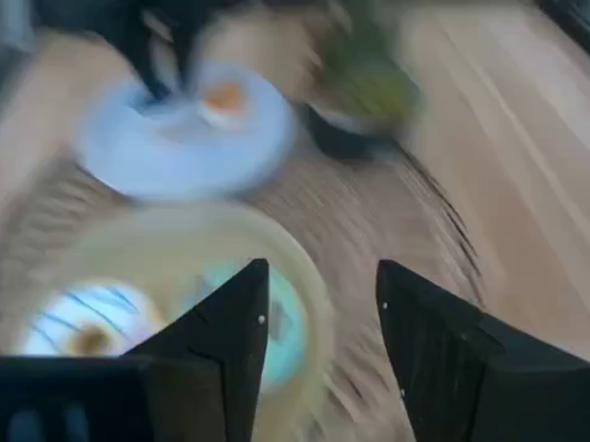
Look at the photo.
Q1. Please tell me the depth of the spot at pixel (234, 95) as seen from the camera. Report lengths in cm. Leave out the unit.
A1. 39.4

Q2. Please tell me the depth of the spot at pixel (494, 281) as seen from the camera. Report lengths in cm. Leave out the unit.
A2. 30.7

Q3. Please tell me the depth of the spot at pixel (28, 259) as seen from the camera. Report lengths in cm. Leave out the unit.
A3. 29.9

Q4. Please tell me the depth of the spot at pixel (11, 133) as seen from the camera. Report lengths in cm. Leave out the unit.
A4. 39.6

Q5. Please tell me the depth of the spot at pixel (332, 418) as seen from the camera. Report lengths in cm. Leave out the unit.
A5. 24.0

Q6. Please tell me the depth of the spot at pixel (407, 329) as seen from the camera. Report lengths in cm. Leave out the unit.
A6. 8.5

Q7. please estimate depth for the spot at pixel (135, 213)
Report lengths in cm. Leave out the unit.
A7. 29.7

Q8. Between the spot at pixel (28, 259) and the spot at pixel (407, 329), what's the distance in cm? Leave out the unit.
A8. 31.3

